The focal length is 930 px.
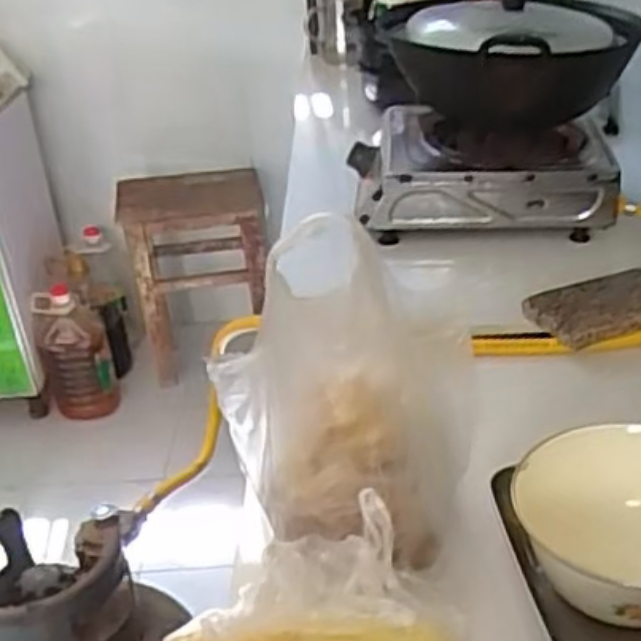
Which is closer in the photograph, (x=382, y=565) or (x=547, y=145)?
(x=382, y=565)

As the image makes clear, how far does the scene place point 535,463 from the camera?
806 mm

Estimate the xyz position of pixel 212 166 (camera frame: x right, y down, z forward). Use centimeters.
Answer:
(-26.7, -38.8, 249.1)

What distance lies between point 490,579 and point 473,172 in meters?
0.656

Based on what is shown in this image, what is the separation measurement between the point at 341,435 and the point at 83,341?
5.498 feet

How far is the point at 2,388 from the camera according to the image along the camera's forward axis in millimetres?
2385

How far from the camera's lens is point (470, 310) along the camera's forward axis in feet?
4.452

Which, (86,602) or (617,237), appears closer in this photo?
(86,602)

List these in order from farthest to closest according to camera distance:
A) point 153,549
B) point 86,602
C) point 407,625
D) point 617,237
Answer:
1. point 153,549
2. point 617,237
3. point 86,602
4. point 407,625

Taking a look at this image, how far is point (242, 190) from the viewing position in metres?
2.484

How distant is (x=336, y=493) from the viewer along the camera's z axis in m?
0.747

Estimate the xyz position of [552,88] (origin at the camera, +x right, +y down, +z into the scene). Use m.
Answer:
(0.303, -0.300, 1.212)

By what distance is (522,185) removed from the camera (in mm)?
1265

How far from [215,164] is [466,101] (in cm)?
128.8

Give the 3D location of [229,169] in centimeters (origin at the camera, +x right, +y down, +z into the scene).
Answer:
(-22.3, -38.0, 248.4)

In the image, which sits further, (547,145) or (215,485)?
(215,485)

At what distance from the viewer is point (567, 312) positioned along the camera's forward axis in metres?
1.094

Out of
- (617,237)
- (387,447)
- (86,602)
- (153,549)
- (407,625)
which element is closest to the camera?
(407,625)

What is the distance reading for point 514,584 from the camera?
0.758m

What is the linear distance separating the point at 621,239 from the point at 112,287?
5.290 ft

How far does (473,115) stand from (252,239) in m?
1.196

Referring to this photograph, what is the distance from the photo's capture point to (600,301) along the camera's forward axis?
1097 millimetres

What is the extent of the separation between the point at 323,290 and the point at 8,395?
1857 millimetres
